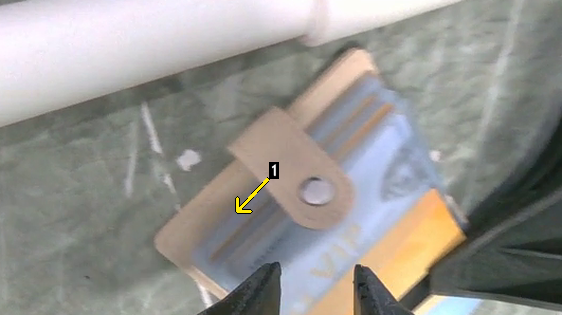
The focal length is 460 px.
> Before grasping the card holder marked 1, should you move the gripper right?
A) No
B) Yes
A) No
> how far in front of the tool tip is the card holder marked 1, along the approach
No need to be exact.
3 centimetres
